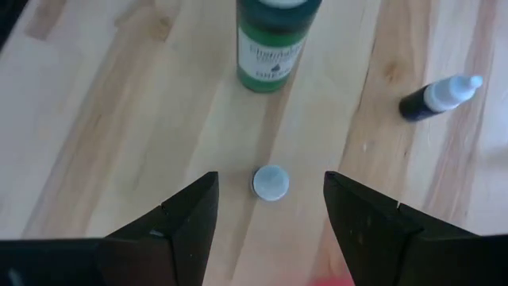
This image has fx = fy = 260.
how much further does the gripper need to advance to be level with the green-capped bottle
approx. 1.3 cm

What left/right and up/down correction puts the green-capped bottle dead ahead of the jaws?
left by 0.2 cm, up by 6.5 cm

